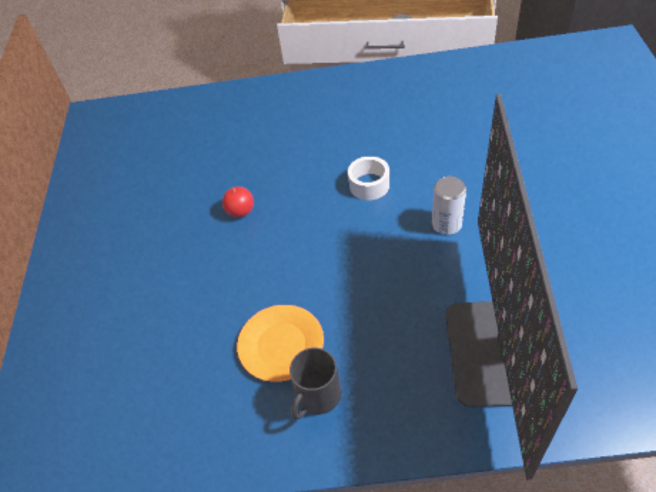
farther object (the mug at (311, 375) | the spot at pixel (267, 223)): spot at pixel (267, 223)
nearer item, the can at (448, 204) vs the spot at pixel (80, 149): can at (448, 204)
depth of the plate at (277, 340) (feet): 4
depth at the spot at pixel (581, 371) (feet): 4
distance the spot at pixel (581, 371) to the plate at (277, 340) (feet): 2
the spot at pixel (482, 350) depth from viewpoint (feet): 4
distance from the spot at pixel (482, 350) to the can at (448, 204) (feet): 1
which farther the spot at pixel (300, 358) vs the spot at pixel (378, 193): spot at pixel (378, 193)
